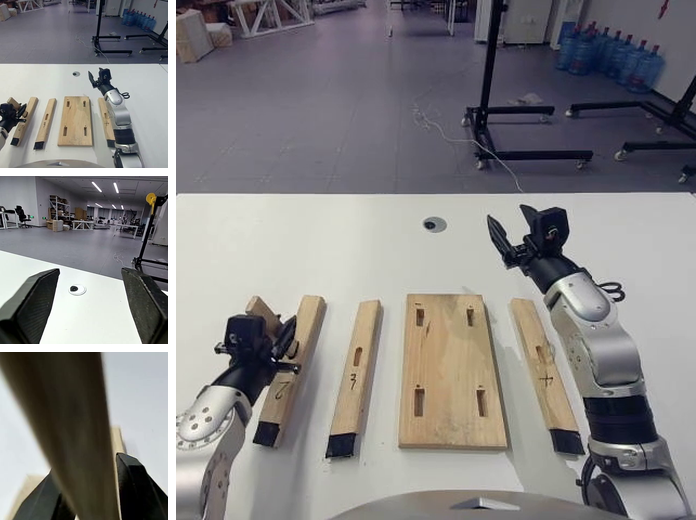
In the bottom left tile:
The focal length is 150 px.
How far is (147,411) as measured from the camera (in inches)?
8.62

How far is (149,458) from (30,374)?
0.149 metres

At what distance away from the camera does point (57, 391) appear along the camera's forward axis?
0.044 m

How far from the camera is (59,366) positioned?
0.138 ft

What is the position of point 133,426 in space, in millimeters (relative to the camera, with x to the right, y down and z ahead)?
(65, -13, 198)

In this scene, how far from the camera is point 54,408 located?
45 mm

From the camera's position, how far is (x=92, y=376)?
47 mm

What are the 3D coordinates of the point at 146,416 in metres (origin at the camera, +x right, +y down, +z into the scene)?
(0.088, -0.028, 0.212)

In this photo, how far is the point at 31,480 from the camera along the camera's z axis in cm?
14.2

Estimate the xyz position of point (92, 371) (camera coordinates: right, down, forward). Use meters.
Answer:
(0.003, -0.019, 0.047)

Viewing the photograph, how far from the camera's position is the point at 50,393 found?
0.143ft

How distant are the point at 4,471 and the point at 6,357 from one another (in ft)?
0.481

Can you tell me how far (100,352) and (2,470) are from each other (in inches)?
6.02

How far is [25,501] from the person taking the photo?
0.206 feet

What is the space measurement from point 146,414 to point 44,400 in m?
0.198

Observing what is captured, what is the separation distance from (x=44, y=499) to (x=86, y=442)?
0.030 meters

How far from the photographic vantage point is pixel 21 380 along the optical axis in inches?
1.62
